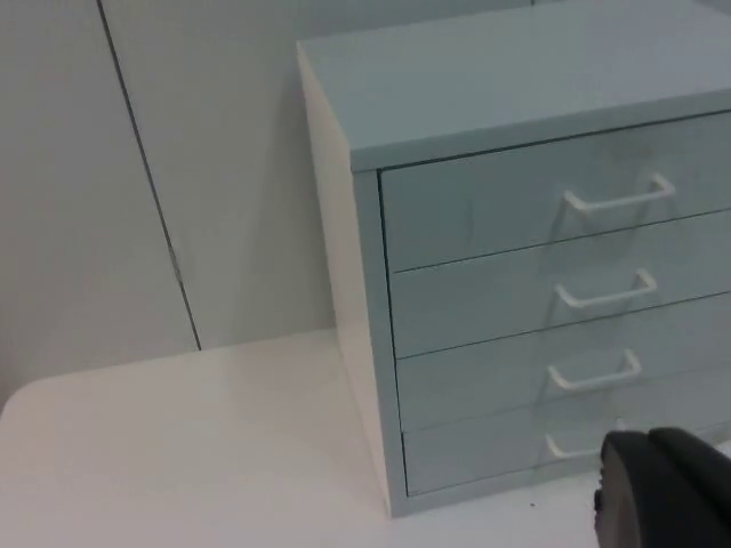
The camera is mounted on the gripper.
**How far do you reckon the surface at <79, 364> is from the surface at <575, 526>? Report lengths in m. Return JSON.**
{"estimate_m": 0.570}

**If I'm looking through this camera, how far away is the surface at <575, 526>? Report lengths in m. Return JSON.**
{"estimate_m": 0.591}

**How much distance separates the camera from the surface at <554, 375>? Report lengths in m. Return JSON.**
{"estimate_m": 0.552}

